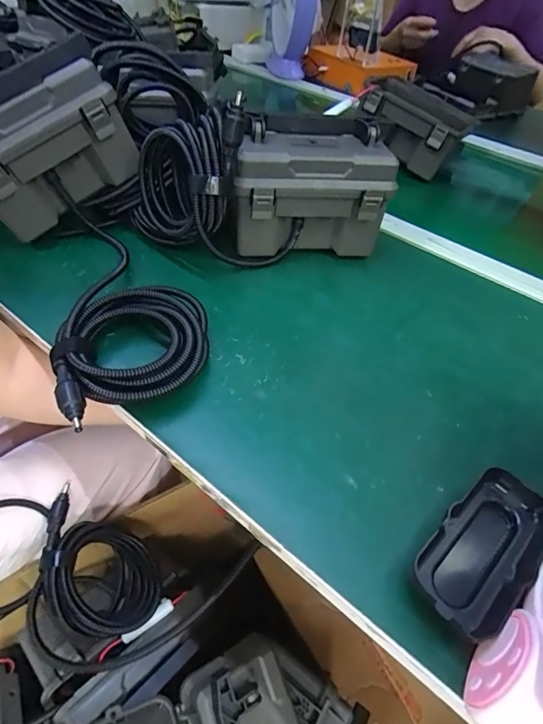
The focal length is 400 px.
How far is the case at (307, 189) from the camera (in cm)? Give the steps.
Endpoints: (232, 186), (397, 186)
True size ~ 18.5 cm
Size in pixels = 397 - 232 = 165 px
Distance = focal length * true size / size in pixels = 400 * 18.5 / 165 = 44.8 cm
